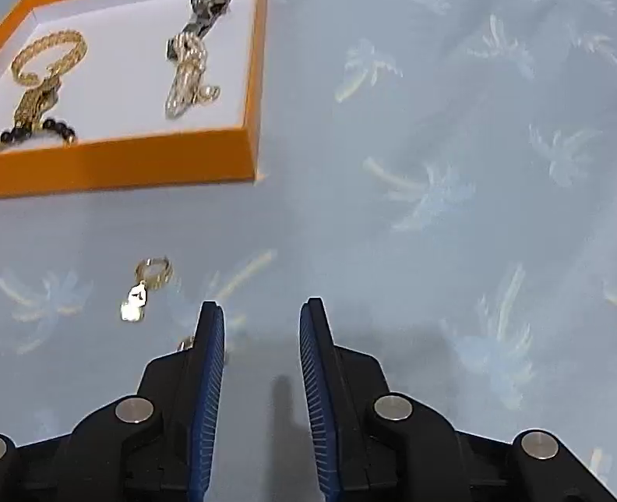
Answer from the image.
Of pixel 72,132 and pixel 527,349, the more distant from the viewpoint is pixel 72,132.
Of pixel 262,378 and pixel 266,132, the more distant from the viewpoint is pixel 266,132.
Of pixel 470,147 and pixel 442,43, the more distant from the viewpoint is pixel 442,43.
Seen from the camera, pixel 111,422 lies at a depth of 7.4 centimeters.
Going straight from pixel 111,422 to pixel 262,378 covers 9.5 centimeters.
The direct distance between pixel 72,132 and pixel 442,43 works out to 22.6 centimeters.
